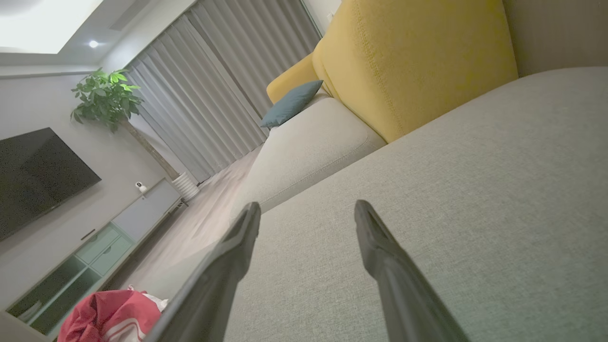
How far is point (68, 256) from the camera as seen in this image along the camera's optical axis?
5.924ft

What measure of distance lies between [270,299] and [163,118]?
14.258 ft

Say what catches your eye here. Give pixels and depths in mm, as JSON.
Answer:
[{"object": "garment", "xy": [114, 313], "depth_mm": 359}]

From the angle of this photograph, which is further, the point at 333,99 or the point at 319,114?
the point at 333,99

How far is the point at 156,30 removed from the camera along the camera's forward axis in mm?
3183

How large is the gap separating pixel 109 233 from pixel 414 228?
2.729 meters

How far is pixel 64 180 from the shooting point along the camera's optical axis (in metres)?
2.222

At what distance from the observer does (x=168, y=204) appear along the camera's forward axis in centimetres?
291.3

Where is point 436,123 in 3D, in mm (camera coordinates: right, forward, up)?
(240, 421, 120)

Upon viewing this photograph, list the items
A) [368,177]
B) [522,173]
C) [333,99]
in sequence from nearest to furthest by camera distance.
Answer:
1. [522,173]
2. [368,177]
3. [333,99]

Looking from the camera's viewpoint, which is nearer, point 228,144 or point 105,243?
point 105,243

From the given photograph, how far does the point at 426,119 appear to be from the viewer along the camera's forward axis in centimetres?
53.7

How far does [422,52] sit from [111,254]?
2689mm

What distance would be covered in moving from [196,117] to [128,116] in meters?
0.937

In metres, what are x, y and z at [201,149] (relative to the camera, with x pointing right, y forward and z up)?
(-1.751, 3.987, 0.682)

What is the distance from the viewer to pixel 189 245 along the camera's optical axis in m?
1.838

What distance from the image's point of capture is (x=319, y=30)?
10.019 ft

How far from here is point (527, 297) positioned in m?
0.151
